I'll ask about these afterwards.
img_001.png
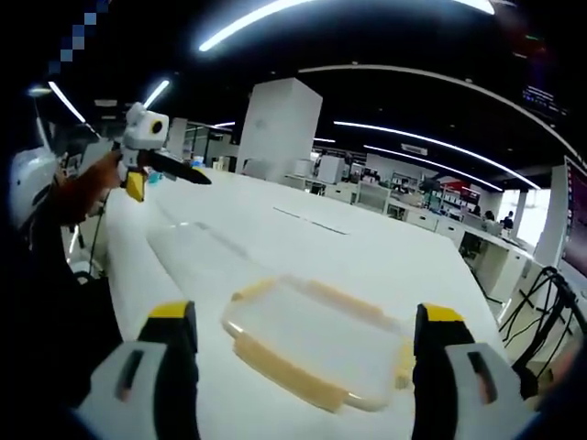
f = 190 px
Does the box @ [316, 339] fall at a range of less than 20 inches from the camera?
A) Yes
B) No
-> A
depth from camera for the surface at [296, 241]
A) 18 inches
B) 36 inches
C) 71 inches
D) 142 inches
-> A
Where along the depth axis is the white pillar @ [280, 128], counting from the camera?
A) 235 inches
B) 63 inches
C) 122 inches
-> C
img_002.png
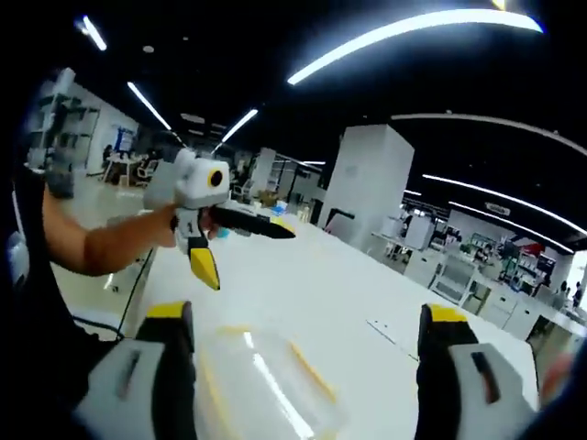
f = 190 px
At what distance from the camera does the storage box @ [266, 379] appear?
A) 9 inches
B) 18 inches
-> A
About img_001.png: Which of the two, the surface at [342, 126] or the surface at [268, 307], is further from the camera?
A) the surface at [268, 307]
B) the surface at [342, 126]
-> B
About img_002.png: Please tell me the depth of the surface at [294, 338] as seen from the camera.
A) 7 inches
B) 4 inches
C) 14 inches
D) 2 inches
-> C
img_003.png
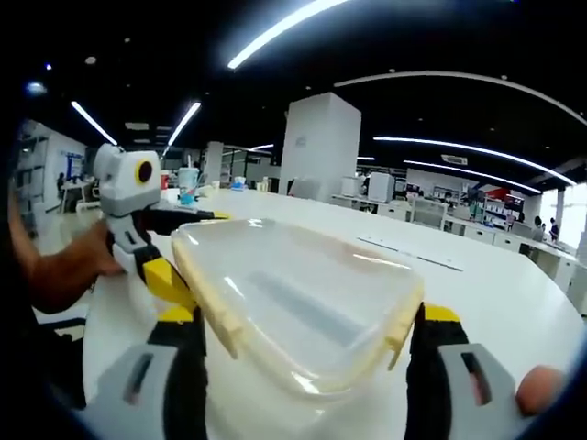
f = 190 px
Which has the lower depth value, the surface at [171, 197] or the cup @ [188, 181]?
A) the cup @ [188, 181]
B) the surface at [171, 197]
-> A
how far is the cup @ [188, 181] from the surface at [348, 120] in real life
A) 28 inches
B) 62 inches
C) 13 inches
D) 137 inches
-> D
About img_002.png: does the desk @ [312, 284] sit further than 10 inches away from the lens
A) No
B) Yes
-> B
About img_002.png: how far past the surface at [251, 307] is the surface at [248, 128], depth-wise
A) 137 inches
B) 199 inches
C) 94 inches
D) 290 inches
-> B
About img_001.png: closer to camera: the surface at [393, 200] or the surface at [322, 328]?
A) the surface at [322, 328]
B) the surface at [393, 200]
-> A
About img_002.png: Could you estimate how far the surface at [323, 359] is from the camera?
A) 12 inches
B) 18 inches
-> A
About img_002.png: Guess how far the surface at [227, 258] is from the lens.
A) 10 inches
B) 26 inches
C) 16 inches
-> B
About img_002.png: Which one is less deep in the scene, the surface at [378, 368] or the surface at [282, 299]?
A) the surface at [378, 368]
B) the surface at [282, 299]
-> A
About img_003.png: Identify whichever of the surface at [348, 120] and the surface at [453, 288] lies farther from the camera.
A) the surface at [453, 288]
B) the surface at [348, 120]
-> B
